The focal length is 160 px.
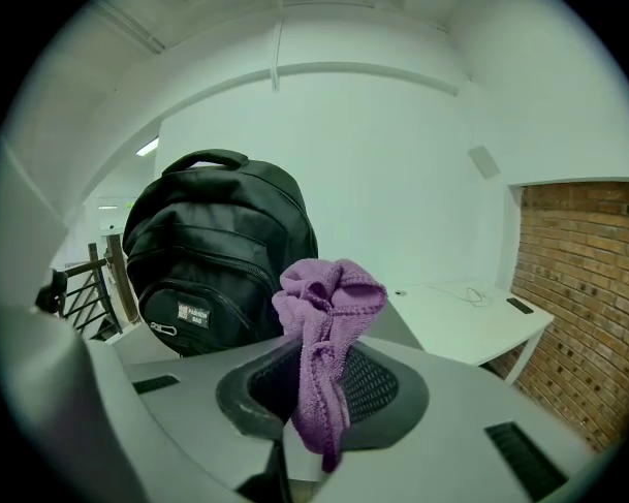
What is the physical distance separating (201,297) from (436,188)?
109.8 cm

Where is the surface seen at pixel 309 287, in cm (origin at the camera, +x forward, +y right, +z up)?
(10.5, -0.4, -2.5)

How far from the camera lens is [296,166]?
790mm

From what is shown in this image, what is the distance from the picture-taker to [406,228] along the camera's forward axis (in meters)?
0.783

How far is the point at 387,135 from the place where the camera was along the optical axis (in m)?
0.714

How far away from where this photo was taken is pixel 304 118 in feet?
2.414

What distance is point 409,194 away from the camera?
0.755 meters

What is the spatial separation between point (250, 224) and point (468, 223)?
3.843 feet

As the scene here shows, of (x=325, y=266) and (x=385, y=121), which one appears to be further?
(x=385, y=121)

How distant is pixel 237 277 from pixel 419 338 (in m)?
0.565

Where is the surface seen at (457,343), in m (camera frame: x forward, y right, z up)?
(0.343, 0.461, -0.297)

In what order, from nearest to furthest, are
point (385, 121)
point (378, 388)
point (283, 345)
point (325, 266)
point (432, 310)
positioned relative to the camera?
point (378, 388), point (283, 345), point (325, 266), point (432, 310), point (385, 121)

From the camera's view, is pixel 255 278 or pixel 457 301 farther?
pixel 457 301

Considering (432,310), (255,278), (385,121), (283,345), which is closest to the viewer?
(283,345)

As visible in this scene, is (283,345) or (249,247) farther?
(249,247)

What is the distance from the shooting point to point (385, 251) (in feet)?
2.684

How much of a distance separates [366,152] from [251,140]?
2.138ft

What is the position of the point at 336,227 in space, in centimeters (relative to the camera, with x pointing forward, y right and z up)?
(83.0, 11.6, 12.9)

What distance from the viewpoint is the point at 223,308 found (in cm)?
16.5

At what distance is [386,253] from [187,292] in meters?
0.863

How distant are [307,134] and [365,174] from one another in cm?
38.6

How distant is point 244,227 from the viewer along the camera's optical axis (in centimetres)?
16.6

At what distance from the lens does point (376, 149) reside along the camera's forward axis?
2.415 feet
